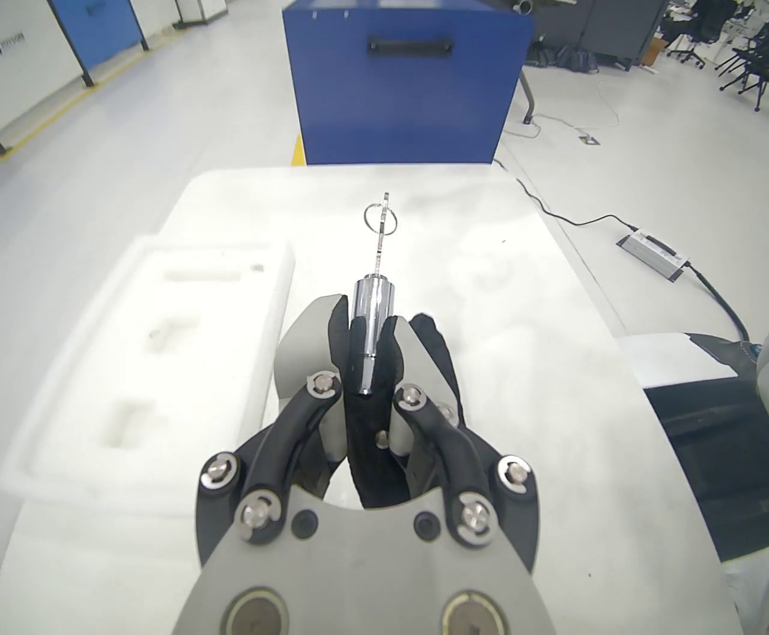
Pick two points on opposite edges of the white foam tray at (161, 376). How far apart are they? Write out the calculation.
Actual size ≈ 28.8 cm
Edge pixels: (98, 508), (234, 244)
Size in pixels = √((234 − 98)² + (508 − 244)²) = 297 px
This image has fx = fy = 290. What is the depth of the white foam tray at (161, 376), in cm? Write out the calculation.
Distance from the camera = focal length × actual size / size in pixels = 290 × 28.8 / 297 = 28.1 cm
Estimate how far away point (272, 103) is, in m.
2.228
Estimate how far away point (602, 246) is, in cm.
131.7
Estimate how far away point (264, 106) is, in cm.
219.1
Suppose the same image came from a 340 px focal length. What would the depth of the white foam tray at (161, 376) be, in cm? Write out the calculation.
Distance from the camera = focal length × actual size / size in pixels = 340 × 28.8 / 297 = 33.0 cm
